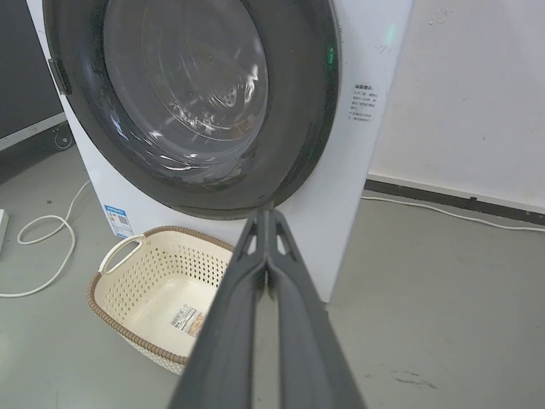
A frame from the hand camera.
(1) Compared with the spot at pixel (x=253, y=191), is the spot at pixel (x=265, y=24) farther from the camera?
Solution: No
(2) how far past the spot at pixel (x=234, y=201) is the spot at pixel (x=62, y=138), depth-wise
Roughly is fine. Tell me briefly.
Solution: Something like 729 mm.
(3) Looking at this photo, what's the depth of the spot at pixel (x=482, y=351)? Roughly is fine. Tell me briefly.
Solution: It's roughly 592 mm from the lens.
(4) camera distance: the spot at pixel (x=137, y=371) less than the spot at pixel (x=154, y=22)?
Solution: No
(5) What is the direct line distance between the spot at pixel (x=265, y=24) and the spot at pixel (x=482, y=351)? Roughly is fine. Tell me briefly.
Solution: I get 745 mm.
(6) How far does the spot at pixel (x=137, y=371) sit from the spot at pixel (x=234, y=201)? Roughly is fine. Tell me briefly.
Solution: ~390 mm
(7) Measure the straight-line distance from the spot at pixel (x=154, y=22) to the spot at pixel (x=62, y=138). Roughly is fine. Tell me briefly.
Solution: Around 1115 mm.
